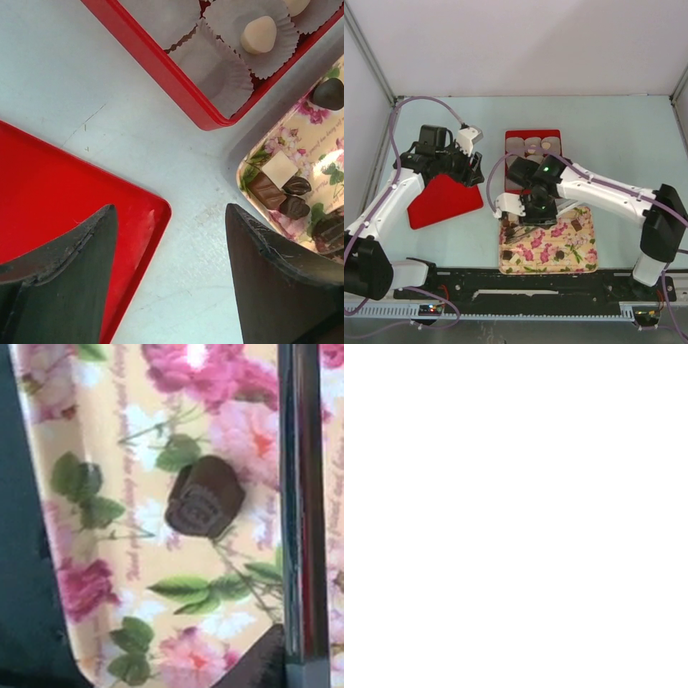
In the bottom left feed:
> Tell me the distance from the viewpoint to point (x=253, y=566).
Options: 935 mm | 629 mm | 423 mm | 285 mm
285 mm
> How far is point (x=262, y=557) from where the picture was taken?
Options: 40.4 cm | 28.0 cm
28.0 cm
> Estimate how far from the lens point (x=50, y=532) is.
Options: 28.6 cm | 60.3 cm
28.6 cm
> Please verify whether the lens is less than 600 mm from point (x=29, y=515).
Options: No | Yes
Yes
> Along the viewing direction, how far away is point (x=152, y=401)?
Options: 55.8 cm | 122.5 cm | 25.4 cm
25.4 cm
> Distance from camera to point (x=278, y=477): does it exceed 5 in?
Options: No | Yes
Yes
